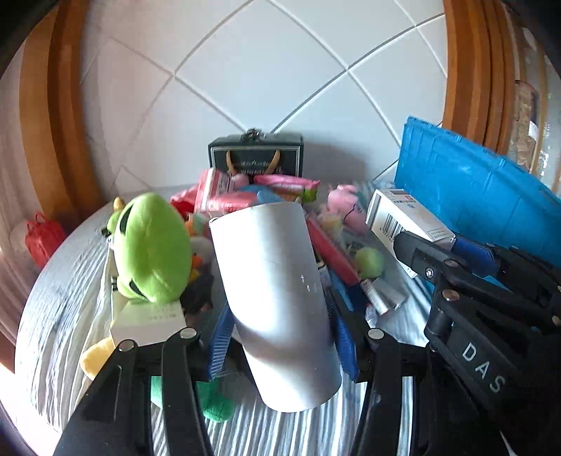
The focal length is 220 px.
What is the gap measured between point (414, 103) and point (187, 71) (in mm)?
821

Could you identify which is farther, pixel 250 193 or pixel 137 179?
pixel 137 179

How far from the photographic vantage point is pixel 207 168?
0.740 meters

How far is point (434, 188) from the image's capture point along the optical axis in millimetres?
313

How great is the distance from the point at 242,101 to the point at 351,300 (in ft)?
2.155

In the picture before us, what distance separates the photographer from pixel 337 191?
49.5 centimetres

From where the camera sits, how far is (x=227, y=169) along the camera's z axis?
1.973 feet

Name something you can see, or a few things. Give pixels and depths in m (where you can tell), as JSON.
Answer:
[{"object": "pink plush", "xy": [347, 207], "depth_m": 0.462}, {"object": "blue plastic crate", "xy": [473, 196]}, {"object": "dark box", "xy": [256, 154], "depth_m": 0.574}, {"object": "grey cardboard tube", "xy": [277, 302]}, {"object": "green plush", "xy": [151, 246], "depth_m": 0.205}]

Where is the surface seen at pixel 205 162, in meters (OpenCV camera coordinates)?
(-0.265, -0.267, 0.724)

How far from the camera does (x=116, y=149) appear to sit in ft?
2.059

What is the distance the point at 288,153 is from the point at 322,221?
0.290m

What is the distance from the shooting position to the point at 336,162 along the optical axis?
0.759 meters

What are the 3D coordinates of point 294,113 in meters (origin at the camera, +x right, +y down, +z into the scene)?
(0.054, -0.410, 0.643)

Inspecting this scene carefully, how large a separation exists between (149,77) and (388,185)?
963 mm

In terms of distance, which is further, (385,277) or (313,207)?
(313,207)

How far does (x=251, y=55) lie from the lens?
20.01 inches

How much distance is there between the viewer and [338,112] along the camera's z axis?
0.641 metres

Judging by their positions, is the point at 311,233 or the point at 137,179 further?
the point at 137,179
